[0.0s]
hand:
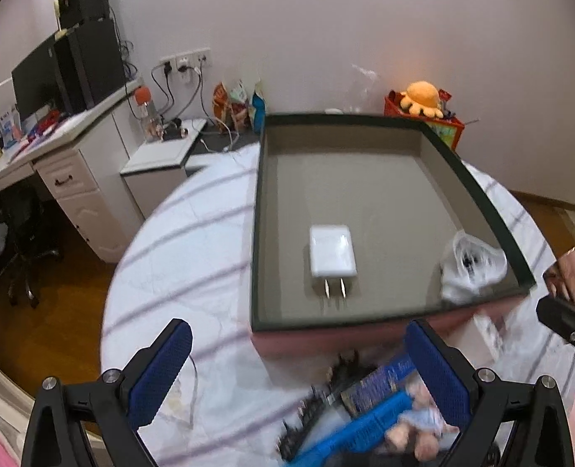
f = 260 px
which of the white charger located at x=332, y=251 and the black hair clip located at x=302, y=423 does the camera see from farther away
The white charger is the more distant one.
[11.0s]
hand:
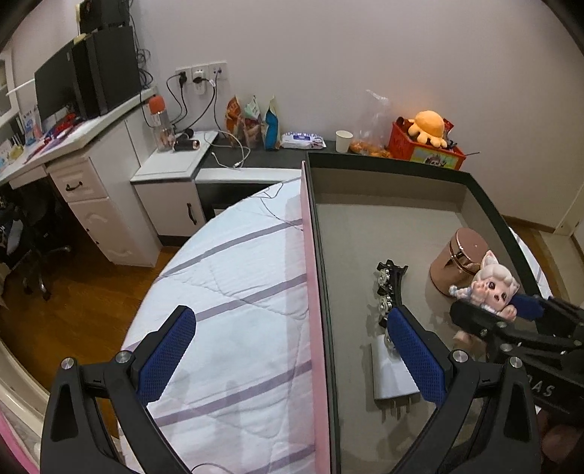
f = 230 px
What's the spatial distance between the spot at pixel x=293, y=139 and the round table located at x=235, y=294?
approx 92.2 centimeters
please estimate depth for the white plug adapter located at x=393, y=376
Around 12.5 centimeters.
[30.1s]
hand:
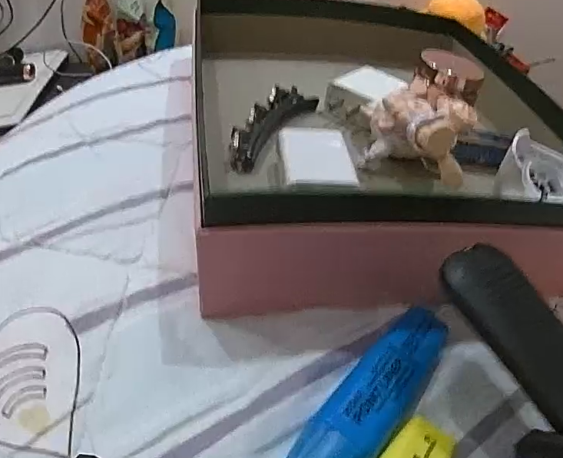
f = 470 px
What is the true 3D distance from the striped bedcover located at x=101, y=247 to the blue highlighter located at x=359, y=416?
I'd say 13.9 centimeters.
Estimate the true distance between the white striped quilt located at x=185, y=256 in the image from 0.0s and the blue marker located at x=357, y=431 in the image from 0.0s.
roughly 21.2 centimeters
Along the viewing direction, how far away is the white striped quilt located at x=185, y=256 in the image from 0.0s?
It's roughly 23.8 centimeters from the lens.
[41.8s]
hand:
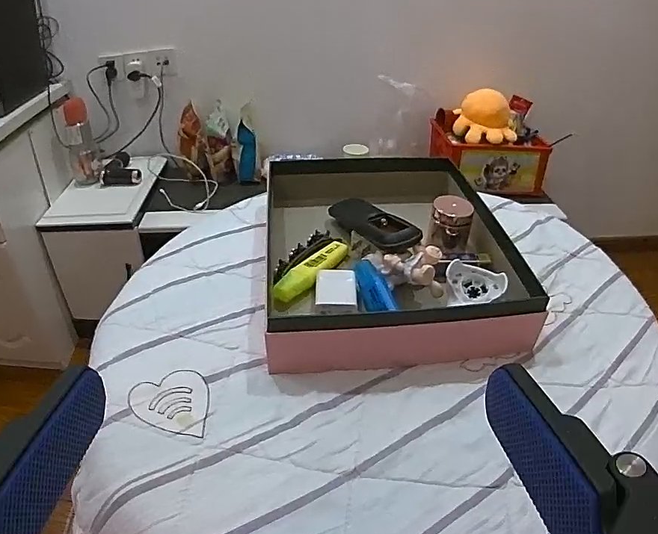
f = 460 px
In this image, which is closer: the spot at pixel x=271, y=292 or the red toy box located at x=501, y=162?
The spot at pixel x=271, y=292 is in front.
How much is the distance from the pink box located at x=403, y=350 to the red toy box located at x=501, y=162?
The distance is about 102.8 centimeters.
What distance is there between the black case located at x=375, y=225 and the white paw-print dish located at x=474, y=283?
approx 11.7 centimeters
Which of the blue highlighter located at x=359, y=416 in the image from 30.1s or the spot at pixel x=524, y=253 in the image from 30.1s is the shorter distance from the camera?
Closer: the blue highlighter located at x=359, y=416 in the image from 30.1s
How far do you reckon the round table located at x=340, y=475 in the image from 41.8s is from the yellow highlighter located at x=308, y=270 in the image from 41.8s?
roughly 20.9 centimeters
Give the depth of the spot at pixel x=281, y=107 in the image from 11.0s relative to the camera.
Its depth is about 93.1 centimeters.
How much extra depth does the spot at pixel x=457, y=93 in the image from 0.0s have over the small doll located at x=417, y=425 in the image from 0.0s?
Something like 81.4 centimeters.
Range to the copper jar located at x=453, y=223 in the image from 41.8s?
I'd estimate 46.9 centimeters.
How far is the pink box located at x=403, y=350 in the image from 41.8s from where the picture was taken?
About 36.1 centimeters from the camera.
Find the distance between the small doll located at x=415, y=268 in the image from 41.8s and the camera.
The camera is 40.9 centimeters from the small doll located at x=415, y=268 in the image from 41.8s.
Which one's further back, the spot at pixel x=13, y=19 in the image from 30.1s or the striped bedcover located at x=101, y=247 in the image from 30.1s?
It would be the spot at pixel x=13, y=19 in the image from 30.1s.
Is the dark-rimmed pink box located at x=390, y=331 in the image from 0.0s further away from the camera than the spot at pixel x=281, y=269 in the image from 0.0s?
No.
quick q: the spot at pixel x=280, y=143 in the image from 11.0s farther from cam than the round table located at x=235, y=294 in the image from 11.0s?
Yes.
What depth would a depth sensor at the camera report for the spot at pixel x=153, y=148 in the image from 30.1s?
Around 27.7 centimeters.
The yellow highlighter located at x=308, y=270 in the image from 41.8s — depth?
Estimated at 44.5 centimeters.
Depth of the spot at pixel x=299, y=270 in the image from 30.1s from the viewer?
Looks like 18.1 centimeters.
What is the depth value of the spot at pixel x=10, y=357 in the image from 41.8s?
That's 117.0 centimeters.
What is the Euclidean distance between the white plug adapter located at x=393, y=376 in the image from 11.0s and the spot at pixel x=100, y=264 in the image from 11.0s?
Straight line: 145.9 centimeters.
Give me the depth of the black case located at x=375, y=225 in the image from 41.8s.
The depth is 46.3 centimeters.
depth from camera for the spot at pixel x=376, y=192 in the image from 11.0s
The depth is 26.3 centimeters.
